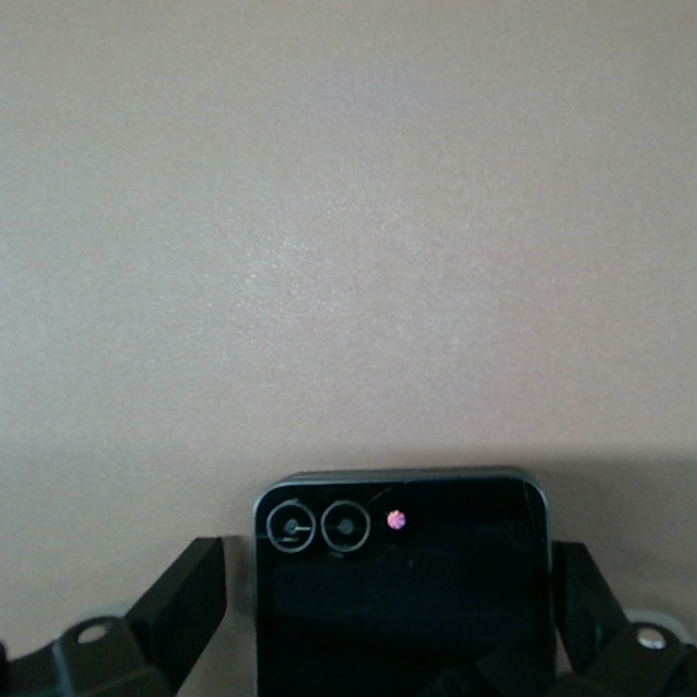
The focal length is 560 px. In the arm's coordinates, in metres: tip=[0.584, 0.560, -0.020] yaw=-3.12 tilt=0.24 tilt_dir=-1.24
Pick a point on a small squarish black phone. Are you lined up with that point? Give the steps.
Small squarish black phone: at (402, 583)
Going straight down, the gripper lands at: (395, 555)
Error right in the picture ≈ 0.006 m
Error up in the picture ≈ 0.001 m
Picture right, in the arm's axes = (cos(yaw), sin(yaw)) = (cos(-3.12), sin(-3.12)) = (-1.000, -0.022)
Picture up, in the arm's axes = (-sin(yaw), cos(yaw)) = (0.022, -1.000)
Move = error right · picture right + error up · picture up = 0.006 · (-1.000, -0.022) + 0.001 · (0.022, -1.000) = (-0.006, -0.001) m
Target = tip + move = (0.584, 0.560) + (-0.006, -0.001) = (0.578, 0.559) m
Distance to move = √((-0.006)² + (-0.001)²) = 0.006 m
Lined up (within 0.02 m)? 0.006 < 0.02, so yes
